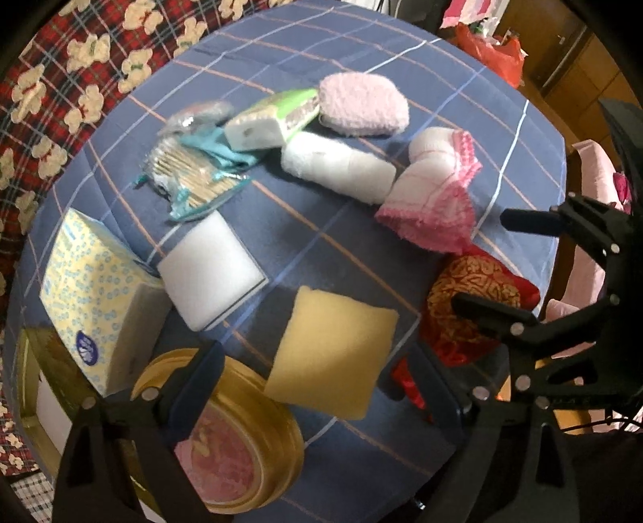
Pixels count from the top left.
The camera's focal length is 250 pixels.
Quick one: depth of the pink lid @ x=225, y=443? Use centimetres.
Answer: 9.9 cm
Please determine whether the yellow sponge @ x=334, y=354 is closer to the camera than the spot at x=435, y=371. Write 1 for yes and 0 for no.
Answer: 0
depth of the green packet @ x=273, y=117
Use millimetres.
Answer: 131 mm
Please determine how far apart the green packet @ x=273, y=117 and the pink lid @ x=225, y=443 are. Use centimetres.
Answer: 19.1 cm
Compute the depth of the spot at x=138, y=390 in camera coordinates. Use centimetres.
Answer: 11.2 cm
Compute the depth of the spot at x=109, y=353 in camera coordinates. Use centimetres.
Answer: 10.8 cm
